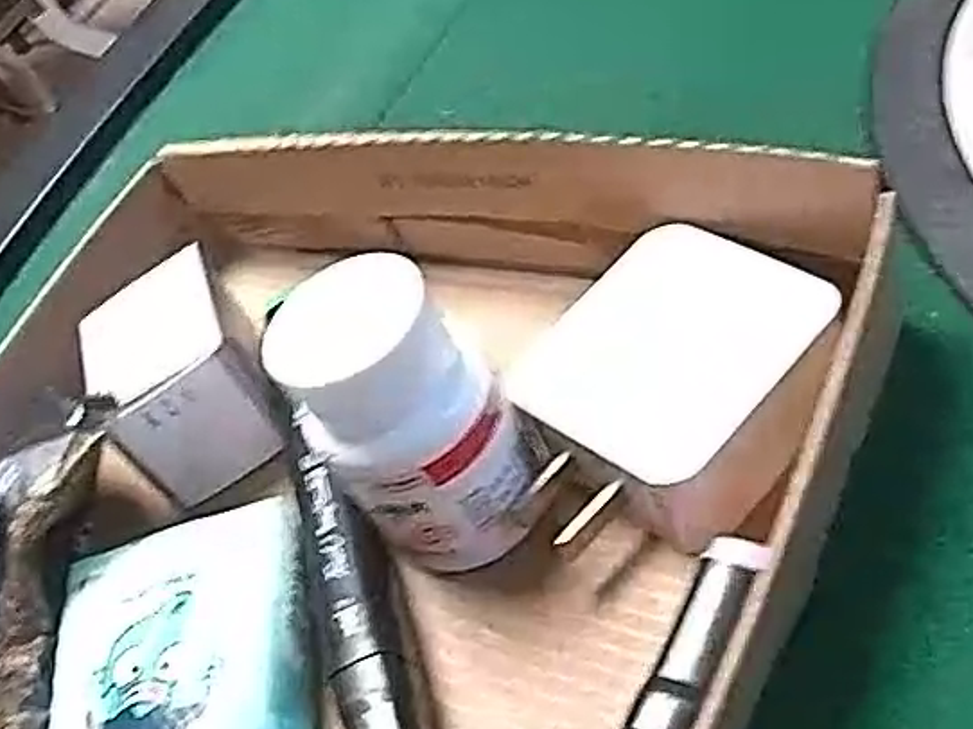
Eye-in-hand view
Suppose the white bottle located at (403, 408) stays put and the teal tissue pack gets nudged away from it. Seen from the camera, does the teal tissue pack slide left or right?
left
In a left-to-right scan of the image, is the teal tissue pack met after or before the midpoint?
before
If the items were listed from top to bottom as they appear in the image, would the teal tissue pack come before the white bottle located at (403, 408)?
no
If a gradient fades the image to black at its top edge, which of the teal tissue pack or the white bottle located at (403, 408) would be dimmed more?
the white bottle
